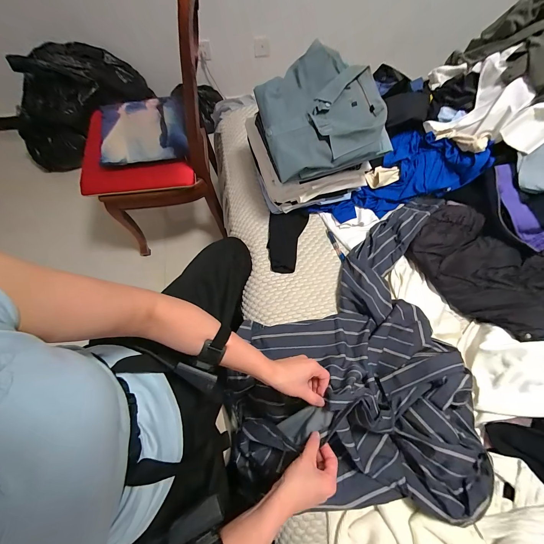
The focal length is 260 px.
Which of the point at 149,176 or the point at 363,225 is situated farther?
the point at 149,176

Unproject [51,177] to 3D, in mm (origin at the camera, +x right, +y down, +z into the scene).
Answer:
(-1187, -510, 1418)

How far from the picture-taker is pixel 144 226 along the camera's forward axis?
1423 millimetres

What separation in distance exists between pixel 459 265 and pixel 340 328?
370 mm

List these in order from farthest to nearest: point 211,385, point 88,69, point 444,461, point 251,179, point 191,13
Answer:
point 88,69
point 251,179
point 191,13
point 444,461
point 211,385

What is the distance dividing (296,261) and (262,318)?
0.183 meters

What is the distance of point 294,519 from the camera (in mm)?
524

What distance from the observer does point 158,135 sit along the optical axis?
0.913 m

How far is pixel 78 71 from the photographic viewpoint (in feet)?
3.660

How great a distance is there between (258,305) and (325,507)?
427mm

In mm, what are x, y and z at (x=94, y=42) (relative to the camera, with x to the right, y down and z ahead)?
(-778, -1006, 1156)

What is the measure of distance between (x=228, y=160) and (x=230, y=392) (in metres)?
0.759

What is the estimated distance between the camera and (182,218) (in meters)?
1.444

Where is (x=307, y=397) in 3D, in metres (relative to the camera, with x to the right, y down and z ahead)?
(0.061, 0.214, 0.451)

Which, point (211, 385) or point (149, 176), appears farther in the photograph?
point (149, 176)

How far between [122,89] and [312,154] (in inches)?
46.40

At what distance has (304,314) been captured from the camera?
683mm

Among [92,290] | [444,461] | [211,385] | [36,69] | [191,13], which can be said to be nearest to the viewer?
[92,290]

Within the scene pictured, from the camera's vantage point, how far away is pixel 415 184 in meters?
0.791

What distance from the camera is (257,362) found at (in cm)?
42.4

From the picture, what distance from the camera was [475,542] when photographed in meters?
0.443

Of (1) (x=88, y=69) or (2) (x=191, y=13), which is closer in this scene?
(2) (x=191, y=13)

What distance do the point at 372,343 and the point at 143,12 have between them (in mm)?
1274
